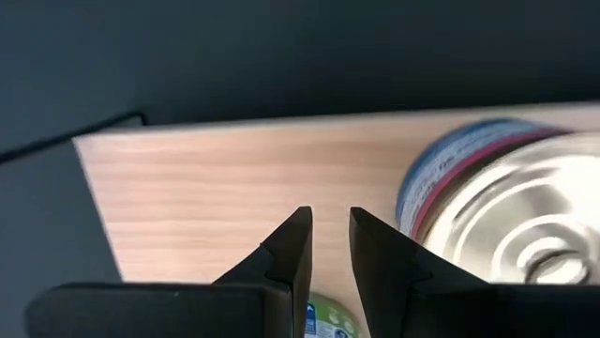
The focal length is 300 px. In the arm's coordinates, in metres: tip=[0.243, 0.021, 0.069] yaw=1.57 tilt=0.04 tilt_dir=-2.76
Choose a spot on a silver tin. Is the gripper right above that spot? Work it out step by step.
Silver tin: at (507, 216)
Where the gripper would land: (326, 195)
Gap right in the image ≈ 0.054 m
Gap up in the image ≈ 0.010 m (measured parallel to the ground, though from here the point appears below the landing spot)
Image right, in the arm's axes = (cos(yaw), sin(yaw)) = (cos(1.57), sin(1.57)) = (0.001, 1.000)
Image up, in the arm's axes = (-sin(yaw), cos(yaw)) = (-1.000, 0.001)
Move = gap right · image right + gap up · image up = 0.054 · (0.001, 1.000) + 0.010 · (-1.000, 0.001) = (-0.010, 0.054) m
Goal = tip + move = (0.243, 0.021) + (-0.010, 0.054) = (0.233, 0.075) m
Distance to move = √((-0.010)² + 0.054²) = 0.055 m
Lined up (within 0.02 m)? 0.055 ≥ 0.02, so no
